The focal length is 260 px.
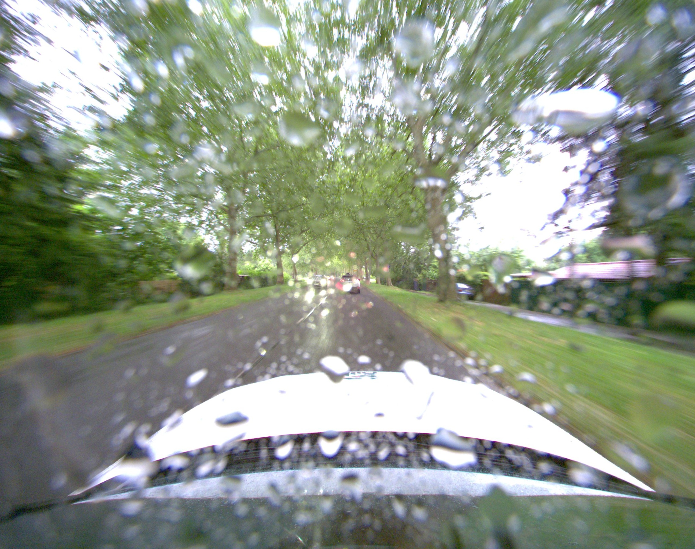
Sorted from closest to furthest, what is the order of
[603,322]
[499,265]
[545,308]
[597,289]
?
[603,322]
[597,289]
[545,308]
[499,265]

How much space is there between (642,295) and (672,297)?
2.81ft

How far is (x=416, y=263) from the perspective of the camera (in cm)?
4385

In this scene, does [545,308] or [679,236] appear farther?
[545,308]

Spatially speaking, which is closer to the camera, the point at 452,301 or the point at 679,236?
the point at 679,236

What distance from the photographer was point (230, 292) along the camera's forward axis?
18.4 m

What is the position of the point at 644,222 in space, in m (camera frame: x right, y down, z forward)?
(8.19, -1.41, 7.30)

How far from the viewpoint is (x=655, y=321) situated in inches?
362

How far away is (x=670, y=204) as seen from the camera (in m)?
7.54

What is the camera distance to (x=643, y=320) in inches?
378

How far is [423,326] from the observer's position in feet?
24.0

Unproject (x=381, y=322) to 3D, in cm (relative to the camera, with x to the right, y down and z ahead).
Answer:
(89, 151, 797)

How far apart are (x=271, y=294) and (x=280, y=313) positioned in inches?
342

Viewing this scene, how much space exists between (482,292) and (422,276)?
16886 mm

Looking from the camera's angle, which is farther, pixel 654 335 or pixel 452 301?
pixel 452 301

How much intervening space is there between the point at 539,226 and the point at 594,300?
4463 millimetres

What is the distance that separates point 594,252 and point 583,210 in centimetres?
3783

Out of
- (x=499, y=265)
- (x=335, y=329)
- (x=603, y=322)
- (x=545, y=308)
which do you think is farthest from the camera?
(x=499, y=265)

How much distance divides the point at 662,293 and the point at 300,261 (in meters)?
63.8

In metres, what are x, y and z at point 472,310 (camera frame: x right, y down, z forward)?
(4.77, 1.45, 10.29)

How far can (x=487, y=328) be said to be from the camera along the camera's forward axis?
6761mm

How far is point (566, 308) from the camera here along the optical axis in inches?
512

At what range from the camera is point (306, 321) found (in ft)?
27.1
